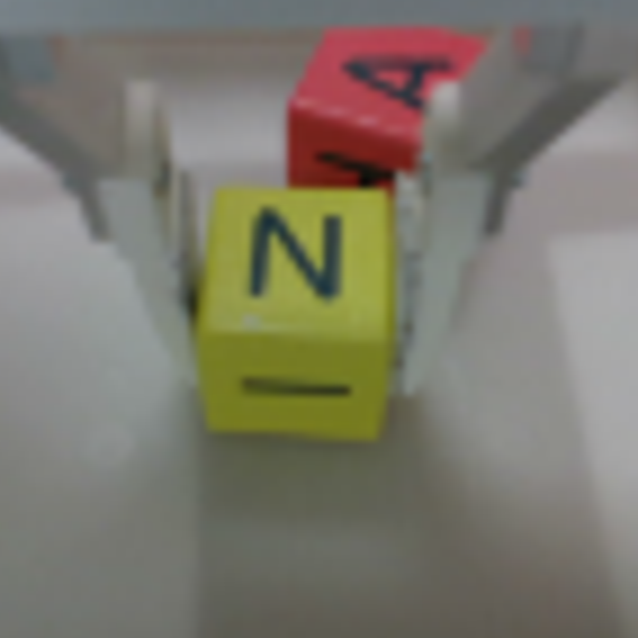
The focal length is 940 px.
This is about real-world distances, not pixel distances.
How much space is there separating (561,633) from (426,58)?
111 mm

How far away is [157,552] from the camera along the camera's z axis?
0.17 m

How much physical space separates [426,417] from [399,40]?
7.6 centimetres

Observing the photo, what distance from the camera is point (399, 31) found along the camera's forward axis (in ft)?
0.63

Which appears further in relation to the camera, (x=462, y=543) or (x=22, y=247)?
(x=22, y=247)

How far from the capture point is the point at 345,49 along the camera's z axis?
0.622 feet

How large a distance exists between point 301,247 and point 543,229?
0.234 feet

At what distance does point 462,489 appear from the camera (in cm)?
17.6

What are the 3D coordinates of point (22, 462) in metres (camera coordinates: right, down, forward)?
(-0.056, 0.027, 0.178)

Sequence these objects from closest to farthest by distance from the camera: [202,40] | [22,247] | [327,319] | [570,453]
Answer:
[327,319]
[570,453]
[22,247]
[202,40]

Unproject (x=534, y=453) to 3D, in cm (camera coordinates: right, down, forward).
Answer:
(4.1, 2.6, 18.0)

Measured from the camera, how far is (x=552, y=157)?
0.725 feet

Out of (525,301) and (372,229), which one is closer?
(372,229)

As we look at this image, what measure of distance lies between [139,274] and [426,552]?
2.91 inches

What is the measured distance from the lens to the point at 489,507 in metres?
0.17

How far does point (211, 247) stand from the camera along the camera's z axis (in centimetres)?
16.2

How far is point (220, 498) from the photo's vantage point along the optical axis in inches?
6.88

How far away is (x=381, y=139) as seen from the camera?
180 mm

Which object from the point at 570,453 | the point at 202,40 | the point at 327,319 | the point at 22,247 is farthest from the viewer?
the point at 202,40

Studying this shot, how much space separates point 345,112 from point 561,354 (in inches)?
2.57

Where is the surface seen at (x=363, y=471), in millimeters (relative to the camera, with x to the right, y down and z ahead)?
(8, 29, 178)

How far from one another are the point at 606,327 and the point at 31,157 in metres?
0.13

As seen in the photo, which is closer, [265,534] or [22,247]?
[265,534]
